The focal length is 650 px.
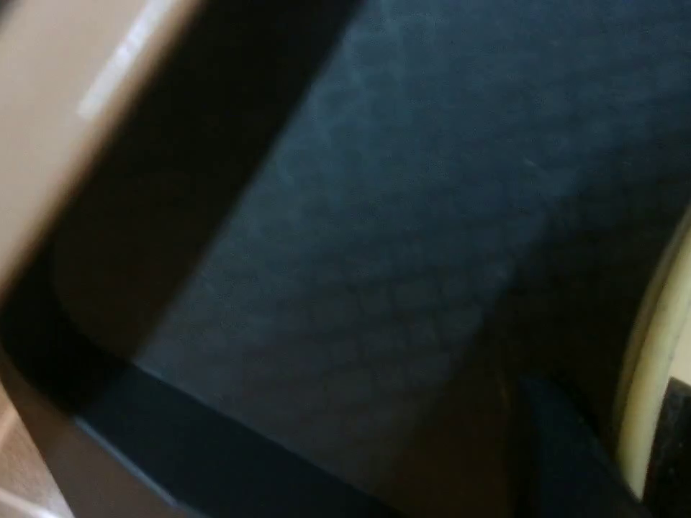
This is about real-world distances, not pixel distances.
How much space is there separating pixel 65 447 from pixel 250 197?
0.070m

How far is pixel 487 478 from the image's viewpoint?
0.559 feet

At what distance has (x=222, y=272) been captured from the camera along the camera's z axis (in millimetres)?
162

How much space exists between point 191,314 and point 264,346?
0.78 inches

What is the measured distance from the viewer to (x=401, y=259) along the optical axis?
16.4 cm

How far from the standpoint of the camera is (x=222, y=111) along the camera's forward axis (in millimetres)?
157

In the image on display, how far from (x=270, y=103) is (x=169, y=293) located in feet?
0.173

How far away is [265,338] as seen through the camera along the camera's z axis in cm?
16.5

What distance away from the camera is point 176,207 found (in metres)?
0.159

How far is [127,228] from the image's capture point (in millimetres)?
159

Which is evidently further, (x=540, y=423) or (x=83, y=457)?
(x=83, y=457)

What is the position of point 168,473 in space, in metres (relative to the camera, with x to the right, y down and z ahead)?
(-0.038, 0.046, 0.140)

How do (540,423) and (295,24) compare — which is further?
(295,24)

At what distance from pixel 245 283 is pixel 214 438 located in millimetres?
38

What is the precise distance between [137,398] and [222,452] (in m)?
0.024

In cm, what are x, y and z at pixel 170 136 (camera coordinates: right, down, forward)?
(-4.2, -2.9, 15.7)

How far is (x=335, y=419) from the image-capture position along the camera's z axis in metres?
0.168

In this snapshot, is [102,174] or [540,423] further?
[102,174]

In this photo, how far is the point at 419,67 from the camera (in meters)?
0.159

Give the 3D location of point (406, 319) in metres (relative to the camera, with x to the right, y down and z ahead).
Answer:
(0.016, 0.016, 0.166)

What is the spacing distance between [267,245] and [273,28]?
5.2 centimetres
